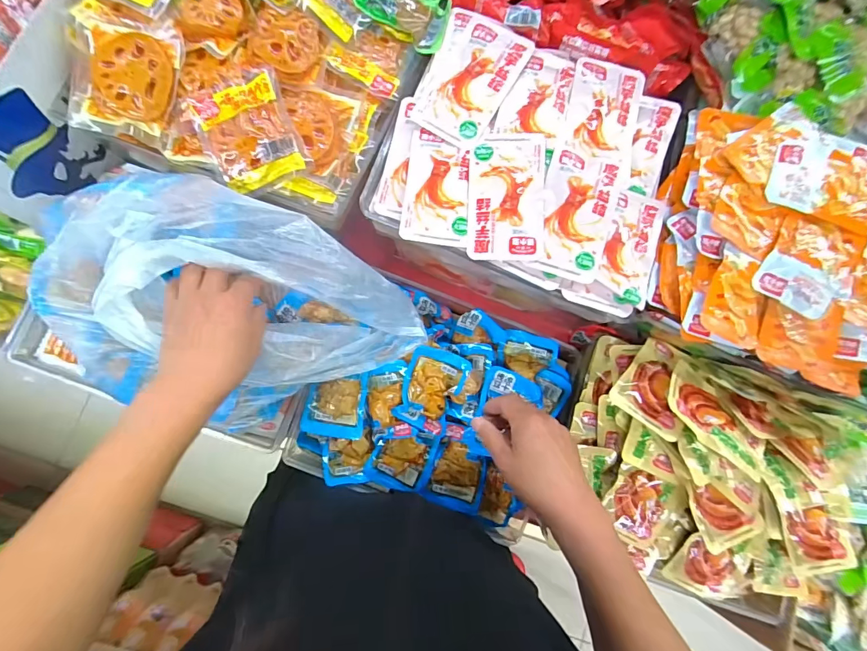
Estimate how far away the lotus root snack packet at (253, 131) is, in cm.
38.8
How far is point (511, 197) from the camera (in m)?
0.400
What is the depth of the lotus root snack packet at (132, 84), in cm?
38.5
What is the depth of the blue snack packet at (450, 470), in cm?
48.6
